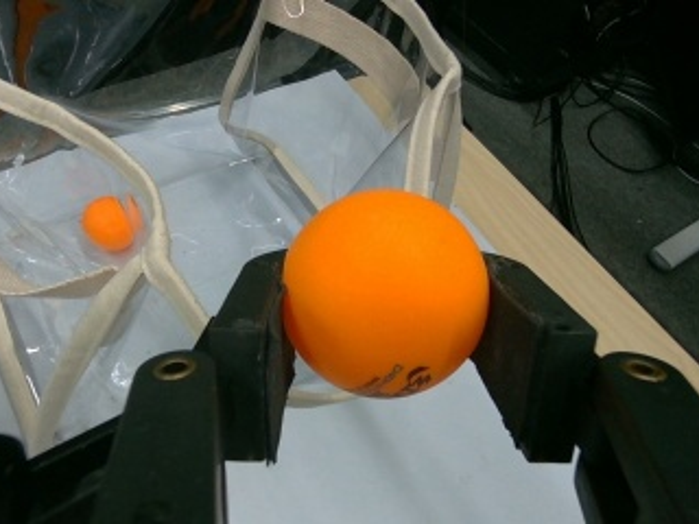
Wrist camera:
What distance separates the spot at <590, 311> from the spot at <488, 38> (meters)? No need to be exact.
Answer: Approx. 1.37 metres.
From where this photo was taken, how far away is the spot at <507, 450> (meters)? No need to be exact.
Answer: Approx. 0.32 metres.
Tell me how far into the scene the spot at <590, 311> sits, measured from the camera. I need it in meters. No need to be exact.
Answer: Approx. 0.41 metres.
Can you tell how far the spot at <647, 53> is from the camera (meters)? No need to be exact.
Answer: Approx. 1.63 metres.
